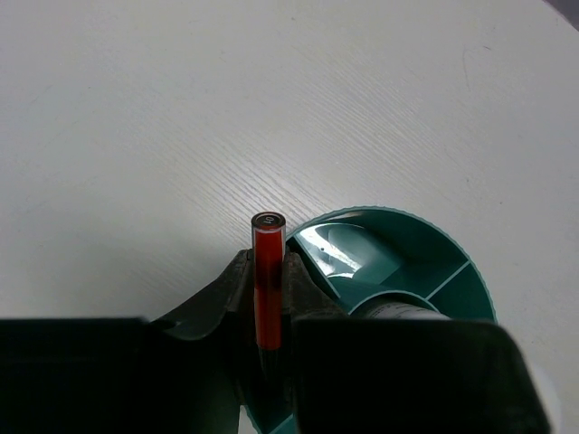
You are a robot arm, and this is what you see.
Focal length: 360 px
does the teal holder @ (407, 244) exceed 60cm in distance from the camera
No
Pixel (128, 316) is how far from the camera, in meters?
0.259m
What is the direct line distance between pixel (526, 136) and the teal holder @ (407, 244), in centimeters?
18.4cm
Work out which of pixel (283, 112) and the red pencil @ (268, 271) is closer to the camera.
The red pencil @ (268, 271)
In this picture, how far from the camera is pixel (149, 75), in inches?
11.0in
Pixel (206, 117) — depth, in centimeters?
28.2cm
